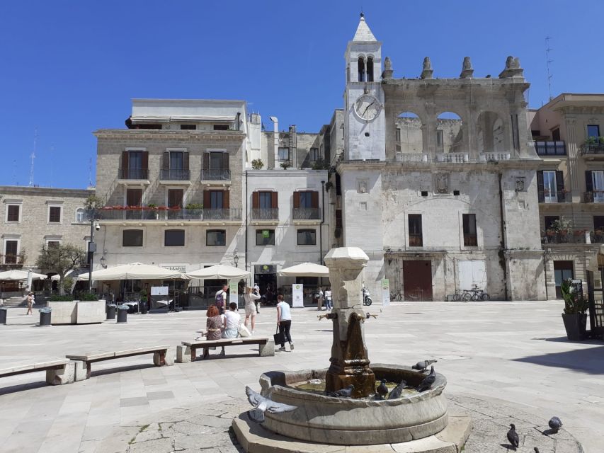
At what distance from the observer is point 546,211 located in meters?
36.4

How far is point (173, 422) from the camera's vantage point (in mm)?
5562

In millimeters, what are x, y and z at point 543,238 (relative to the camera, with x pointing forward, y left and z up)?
(34438, -17655, -854)

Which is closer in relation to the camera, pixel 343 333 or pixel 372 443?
pixel 372 443

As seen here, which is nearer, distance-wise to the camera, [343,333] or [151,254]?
[343,333]

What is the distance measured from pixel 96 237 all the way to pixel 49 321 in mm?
15715

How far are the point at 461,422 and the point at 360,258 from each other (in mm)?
2086

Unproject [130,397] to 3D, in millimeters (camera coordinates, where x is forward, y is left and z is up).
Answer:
(7098, 2582, -2577)

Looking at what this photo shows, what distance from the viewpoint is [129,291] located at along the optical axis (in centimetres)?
3114

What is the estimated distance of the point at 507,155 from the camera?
3341cm

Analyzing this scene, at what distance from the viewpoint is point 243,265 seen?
3328cm

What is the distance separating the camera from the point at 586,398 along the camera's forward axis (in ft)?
21.9

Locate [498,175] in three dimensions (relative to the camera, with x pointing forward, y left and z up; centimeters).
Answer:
(3353, -1401, 360)

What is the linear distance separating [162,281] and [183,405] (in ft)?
89.5

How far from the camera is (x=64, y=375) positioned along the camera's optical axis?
26.5ft

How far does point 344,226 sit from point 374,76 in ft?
36.5

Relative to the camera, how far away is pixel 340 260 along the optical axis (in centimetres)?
573

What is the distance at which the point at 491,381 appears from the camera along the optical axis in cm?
786

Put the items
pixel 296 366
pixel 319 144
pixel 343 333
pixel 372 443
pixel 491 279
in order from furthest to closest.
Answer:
pixel 319 144
pixel 491 279
pixel 296 366
pixel 343 333
pixel 372 443

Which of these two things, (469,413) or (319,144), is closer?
(469,413)

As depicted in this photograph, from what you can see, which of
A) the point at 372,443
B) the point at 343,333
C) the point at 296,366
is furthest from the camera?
the point at 296,366

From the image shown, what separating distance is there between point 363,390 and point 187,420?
84.7 inches

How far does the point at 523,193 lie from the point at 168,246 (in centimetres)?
2524
